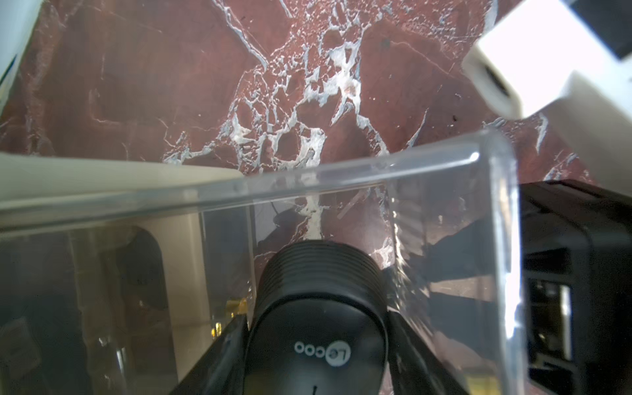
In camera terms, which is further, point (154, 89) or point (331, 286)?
point (154, 89)

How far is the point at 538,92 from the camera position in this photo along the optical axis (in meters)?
0.072

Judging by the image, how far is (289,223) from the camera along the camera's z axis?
0.198 m

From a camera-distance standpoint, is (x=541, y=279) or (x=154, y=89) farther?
(x=154, y=89)

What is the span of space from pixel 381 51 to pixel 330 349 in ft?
0.642

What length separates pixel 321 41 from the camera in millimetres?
182

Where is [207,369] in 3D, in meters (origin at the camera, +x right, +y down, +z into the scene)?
(-0.031, 0.047, 0.064)

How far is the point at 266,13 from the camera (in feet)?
0.599

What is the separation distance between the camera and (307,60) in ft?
0.603

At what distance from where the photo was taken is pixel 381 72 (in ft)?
0.592

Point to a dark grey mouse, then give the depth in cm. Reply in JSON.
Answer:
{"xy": [320, 308], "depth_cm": 7.5}

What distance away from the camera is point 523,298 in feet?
0.295

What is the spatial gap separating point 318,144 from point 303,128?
18mm

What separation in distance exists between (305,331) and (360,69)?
0.181m

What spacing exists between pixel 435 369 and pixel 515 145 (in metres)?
0.191

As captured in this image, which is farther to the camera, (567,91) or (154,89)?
(154,89)

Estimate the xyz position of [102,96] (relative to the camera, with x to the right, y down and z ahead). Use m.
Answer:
(-0.193, -0.085, 0.200)

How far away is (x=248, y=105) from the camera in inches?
7.51
